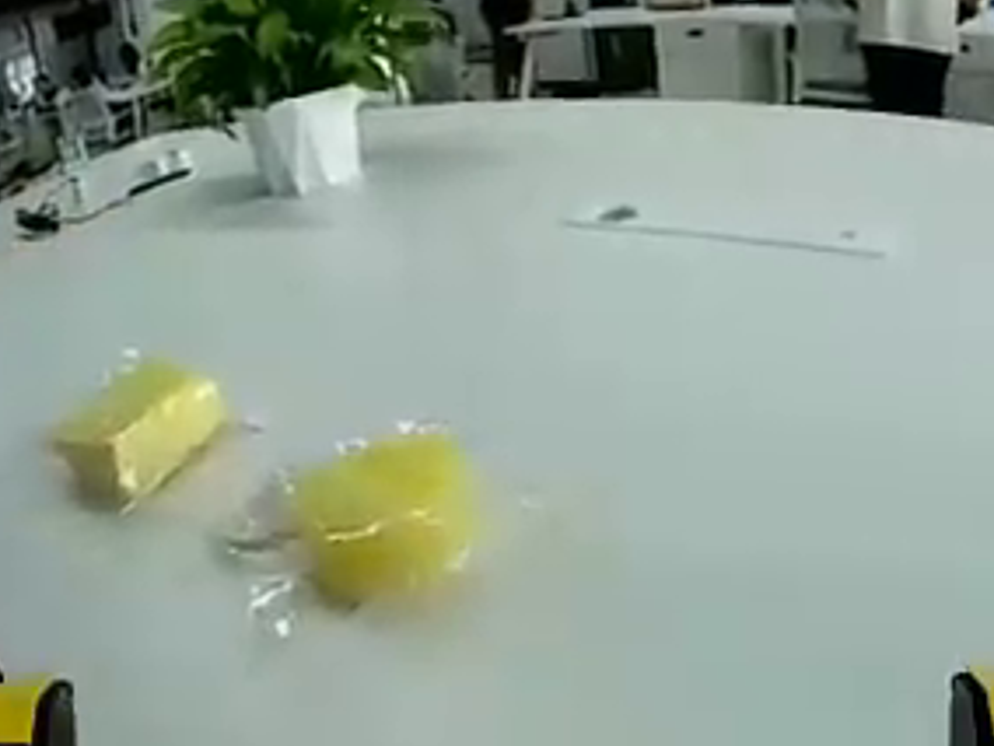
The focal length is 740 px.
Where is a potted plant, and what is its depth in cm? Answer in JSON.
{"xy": [253, 64], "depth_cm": 80.3}
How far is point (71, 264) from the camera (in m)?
0.835
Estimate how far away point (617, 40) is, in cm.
387.2
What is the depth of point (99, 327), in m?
0.612
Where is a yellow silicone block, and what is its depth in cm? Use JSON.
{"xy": [386, 516], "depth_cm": 29.8}
